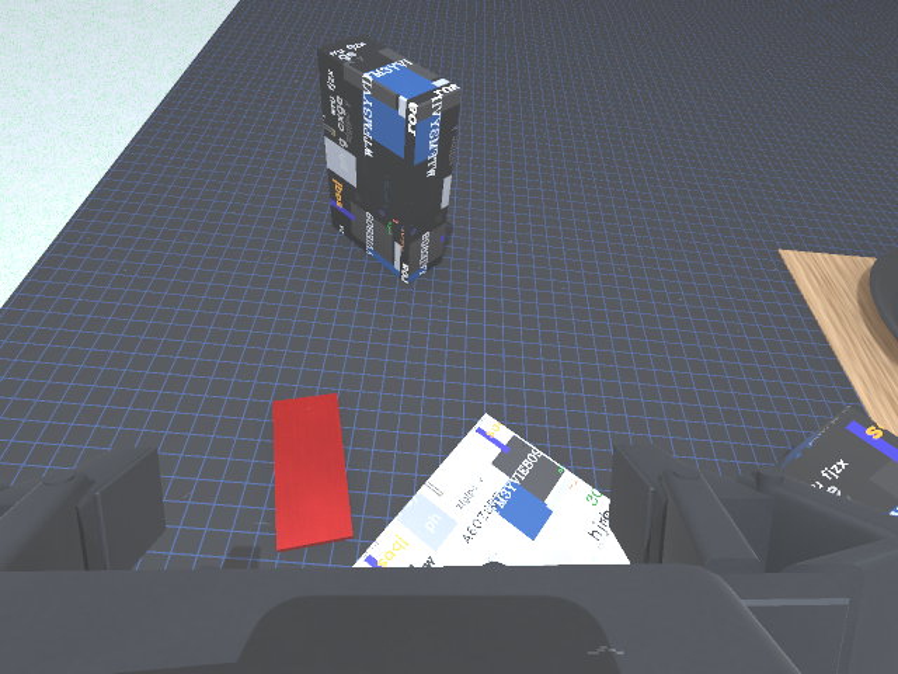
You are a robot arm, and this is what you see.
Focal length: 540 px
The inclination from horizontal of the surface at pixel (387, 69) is 0°.
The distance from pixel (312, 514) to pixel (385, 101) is 173 mm.
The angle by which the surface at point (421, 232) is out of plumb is 0°.
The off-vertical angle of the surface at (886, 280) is 58°.
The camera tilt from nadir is 40°.
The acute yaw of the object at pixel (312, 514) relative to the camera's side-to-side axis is 77°.
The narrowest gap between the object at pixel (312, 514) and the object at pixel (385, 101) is 80 mm.
